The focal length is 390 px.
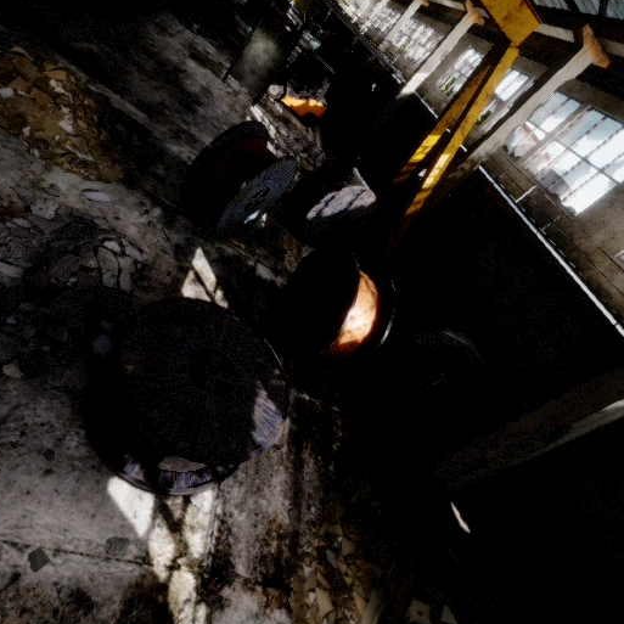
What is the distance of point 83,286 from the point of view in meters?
4.90

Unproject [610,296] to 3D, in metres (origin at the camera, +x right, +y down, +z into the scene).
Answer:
(7.14, -0.38, 8.91)

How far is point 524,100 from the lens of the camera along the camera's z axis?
9971 millimetres

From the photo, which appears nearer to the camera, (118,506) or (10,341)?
(118,506)

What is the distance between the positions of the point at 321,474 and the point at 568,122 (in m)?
14.0

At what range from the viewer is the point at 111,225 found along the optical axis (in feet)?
19.5

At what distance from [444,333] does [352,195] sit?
13.3 feet

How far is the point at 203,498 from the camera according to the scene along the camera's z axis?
445 cm

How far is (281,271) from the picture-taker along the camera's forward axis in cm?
847

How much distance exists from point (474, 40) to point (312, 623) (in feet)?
87.2

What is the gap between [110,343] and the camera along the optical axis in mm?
4878

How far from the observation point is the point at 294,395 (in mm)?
6401

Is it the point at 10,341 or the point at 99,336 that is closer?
the point at 10,341

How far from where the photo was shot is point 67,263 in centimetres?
489

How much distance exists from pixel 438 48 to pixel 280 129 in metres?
8.48

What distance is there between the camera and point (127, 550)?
12.3 ft

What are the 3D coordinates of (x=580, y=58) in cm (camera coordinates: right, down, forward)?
(671, -630, 922)

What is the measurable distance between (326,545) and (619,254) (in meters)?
9.61

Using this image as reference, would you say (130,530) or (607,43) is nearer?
(130,530)

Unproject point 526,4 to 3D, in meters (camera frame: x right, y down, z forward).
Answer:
(4.91, -7.03, 8.51)

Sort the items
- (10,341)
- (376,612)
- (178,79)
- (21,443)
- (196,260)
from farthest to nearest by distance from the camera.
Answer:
(178,79)
(196,260)
(376,612)
(10,341)
(21,443)

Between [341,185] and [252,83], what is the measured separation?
3.19m

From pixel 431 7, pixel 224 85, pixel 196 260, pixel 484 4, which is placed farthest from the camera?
pixel 431 7
